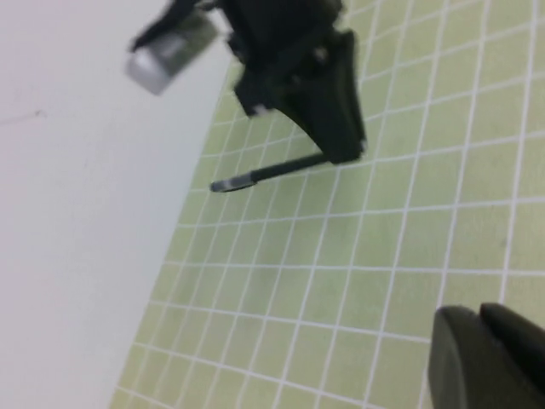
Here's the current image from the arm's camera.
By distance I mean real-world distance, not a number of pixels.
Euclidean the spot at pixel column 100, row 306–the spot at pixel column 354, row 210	30.3 centimeters
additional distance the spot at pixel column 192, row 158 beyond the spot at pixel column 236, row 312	17.7 centimeters
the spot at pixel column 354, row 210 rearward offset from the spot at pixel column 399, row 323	7.0 centimeters
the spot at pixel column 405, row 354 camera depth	34.1 centimeters
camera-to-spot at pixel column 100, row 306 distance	55.6 centimeters
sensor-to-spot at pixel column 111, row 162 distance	57.5 centimeters
